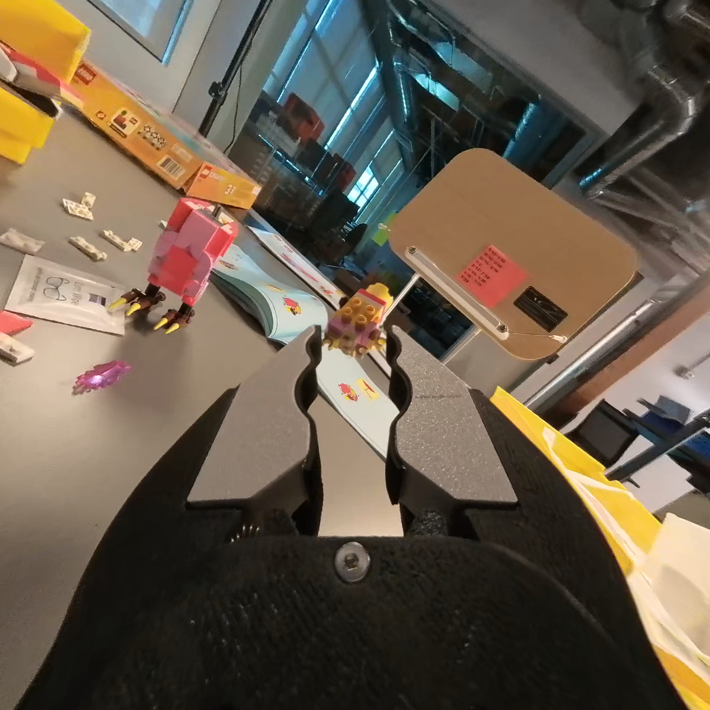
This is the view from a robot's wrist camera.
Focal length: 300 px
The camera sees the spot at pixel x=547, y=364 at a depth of 3.7 m.
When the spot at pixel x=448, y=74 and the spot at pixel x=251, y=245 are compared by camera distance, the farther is the spot at pixel x=448, y=74.
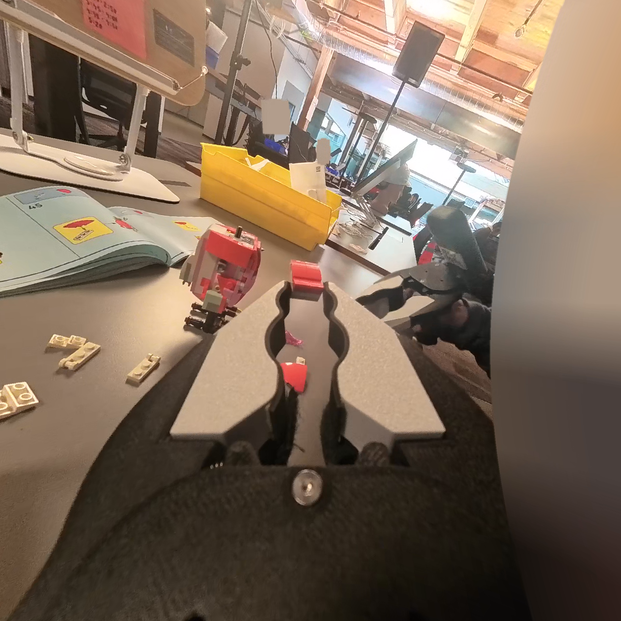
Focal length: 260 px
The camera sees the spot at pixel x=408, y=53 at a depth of 2.0 m.
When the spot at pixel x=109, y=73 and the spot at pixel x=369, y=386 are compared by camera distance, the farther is the spot at pixel x=109, y=73.
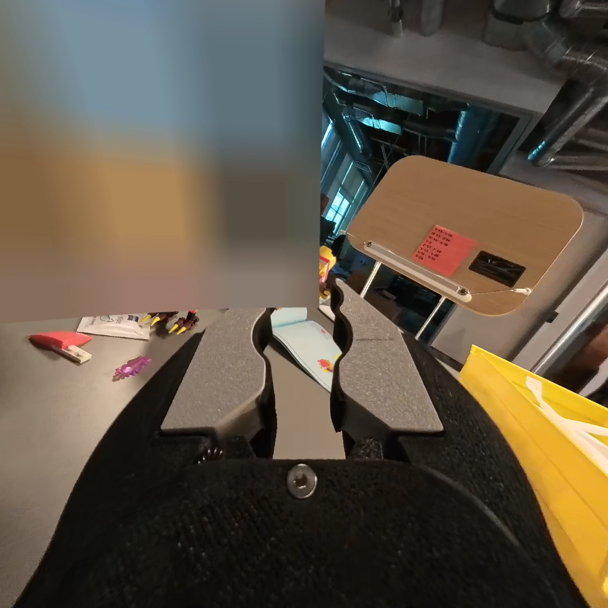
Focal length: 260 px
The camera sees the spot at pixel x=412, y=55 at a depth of 2.4 m.
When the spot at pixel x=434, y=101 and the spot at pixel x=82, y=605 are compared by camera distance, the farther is the spot at pixel x=434, y=101.
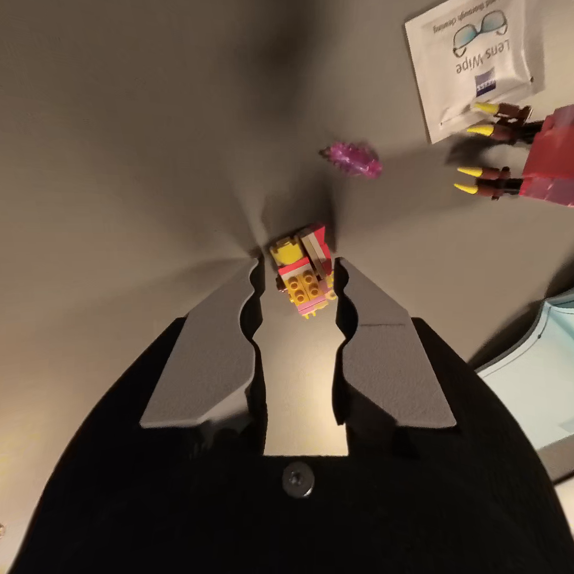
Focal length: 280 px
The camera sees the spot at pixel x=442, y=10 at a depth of 0.1 m.
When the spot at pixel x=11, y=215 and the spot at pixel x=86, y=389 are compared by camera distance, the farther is the spot at pixel x=86, y=389.
